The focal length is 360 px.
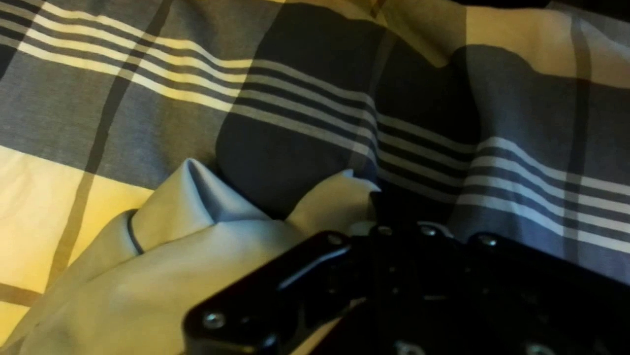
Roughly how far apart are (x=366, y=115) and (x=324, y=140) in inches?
1.24

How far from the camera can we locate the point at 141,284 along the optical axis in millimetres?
155

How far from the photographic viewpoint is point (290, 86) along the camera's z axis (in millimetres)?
212

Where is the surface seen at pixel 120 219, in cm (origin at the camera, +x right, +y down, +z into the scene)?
(-10.1, 2.1, 18.5)

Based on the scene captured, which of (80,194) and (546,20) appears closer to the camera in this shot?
(80,194)

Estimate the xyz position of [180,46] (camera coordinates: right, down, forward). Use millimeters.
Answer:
(-87, -84, 229)

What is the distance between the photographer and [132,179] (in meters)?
0.210

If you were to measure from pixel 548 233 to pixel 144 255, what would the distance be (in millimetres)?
201

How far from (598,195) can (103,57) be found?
12.06 inches

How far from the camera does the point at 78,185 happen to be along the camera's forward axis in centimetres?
21.2

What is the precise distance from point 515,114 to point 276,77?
0.452 feet

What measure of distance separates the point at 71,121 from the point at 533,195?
269mm

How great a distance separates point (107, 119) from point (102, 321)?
123 millimetres

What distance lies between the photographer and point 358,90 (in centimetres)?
21.8

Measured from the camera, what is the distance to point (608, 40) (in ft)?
0.758

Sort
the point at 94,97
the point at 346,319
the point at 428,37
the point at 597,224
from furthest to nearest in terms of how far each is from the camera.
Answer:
1. the point at 428,37
2. the point at 94,97
3. the point at 597,224
4. the point at 346,319

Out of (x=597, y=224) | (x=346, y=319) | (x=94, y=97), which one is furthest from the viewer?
(x=94, y=97)

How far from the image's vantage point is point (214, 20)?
0.241 m

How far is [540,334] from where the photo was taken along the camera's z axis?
7.2 cm

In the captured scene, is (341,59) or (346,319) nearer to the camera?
(346,319)

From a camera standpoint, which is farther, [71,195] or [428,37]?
[428,37]

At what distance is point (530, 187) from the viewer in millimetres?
192

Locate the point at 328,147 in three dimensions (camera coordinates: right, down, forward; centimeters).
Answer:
(0.6, -1.8, 20.2)
